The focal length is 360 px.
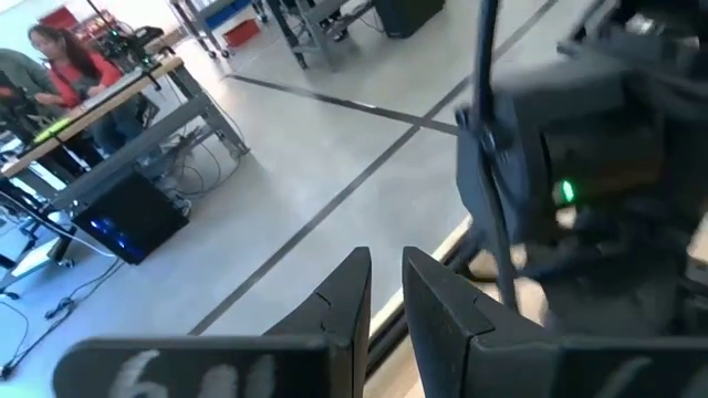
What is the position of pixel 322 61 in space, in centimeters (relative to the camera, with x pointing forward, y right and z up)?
(366.5, -34.9, 144.3)

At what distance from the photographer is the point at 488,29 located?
14.4 centimetres

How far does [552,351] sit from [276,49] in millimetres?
5116

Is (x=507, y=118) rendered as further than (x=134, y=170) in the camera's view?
No

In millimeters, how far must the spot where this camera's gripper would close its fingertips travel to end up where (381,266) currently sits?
1485

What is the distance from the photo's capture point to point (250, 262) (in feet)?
6.521

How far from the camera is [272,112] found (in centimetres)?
333.2

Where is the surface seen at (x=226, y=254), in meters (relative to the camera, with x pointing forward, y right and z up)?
(2.138, -0.779, -0.316)

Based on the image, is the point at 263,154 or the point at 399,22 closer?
the point at 263,154

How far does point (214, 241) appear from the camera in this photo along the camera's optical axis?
2.305 metres

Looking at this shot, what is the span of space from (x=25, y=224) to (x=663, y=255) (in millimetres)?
4590

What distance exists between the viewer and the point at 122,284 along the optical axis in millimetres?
2414

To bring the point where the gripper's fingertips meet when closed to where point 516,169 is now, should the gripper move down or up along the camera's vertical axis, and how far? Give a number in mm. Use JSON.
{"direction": "up", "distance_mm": 32}

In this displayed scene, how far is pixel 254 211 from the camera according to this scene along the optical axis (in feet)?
7.642

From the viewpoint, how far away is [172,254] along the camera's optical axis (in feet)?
7.903

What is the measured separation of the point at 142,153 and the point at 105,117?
57.0 centimetres

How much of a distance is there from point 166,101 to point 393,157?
223.6 centimetres

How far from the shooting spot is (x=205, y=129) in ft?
10.314

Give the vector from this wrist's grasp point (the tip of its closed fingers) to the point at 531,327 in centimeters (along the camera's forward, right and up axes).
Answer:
(-4.8, 2.0, -0.3)

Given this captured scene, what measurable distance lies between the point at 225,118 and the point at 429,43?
178.3 centimetres

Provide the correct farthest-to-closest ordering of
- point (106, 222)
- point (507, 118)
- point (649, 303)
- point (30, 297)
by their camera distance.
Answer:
point (30, 297), point (106, 222), point (649, 303), point (507, 118)

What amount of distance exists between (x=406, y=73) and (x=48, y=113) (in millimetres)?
2606

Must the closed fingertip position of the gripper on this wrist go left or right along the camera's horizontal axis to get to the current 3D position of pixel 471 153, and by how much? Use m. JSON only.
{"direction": "right", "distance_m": 0.044}

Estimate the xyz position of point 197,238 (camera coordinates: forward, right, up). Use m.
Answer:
(2.415, -1.076, -0.245)

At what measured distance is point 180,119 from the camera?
8.883 ft

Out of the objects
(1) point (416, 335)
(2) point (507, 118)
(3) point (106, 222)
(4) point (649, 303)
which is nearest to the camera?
(1) point (416, 335)

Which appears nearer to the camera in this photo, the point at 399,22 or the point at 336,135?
the point at 336,135
